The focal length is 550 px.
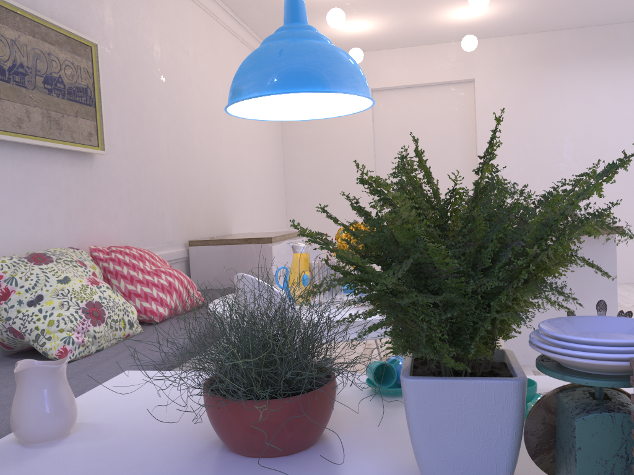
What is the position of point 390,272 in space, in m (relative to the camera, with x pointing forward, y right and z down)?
(0.69, 0.09, 0.04)

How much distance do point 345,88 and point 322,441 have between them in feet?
4.10

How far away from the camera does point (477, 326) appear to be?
0.73 m

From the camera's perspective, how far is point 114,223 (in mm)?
3269

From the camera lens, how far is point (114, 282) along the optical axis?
9.24ft

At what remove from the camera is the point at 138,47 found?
3.62 meters

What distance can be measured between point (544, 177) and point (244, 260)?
4048mm

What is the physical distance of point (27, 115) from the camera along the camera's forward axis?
251 centimetres

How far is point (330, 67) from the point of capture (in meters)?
1.85

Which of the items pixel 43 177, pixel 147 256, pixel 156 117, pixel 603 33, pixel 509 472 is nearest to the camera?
pixel 509 472

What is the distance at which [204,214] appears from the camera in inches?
179

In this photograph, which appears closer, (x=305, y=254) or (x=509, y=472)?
(x=509, y=472)

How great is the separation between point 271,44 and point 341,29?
428 cm

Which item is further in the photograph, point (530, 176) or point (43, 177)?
point (530, 176)

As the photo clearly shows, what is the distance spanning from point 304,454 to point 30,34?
8.09ft

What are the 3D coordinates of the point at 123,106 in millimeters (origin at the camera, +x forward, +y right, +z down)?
(3411, -1202, -814)

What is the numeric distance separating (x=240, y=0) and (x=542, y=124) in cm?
368

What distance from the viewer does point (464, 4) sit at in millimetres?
5293

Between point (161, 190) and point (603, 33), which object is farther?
point (603, 33)

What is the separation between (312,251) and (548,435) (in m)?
2.78

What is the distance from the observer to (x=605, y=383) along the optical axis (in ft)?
1.93

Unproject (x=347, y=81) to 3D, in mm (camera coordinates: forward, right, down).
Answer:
(1873, 102, -533)

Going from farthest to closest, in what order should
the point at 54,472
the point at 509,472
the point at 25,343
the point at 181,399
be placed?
the point at 25,343
the point at 181,399
the point at 54,472
the point at 509,472
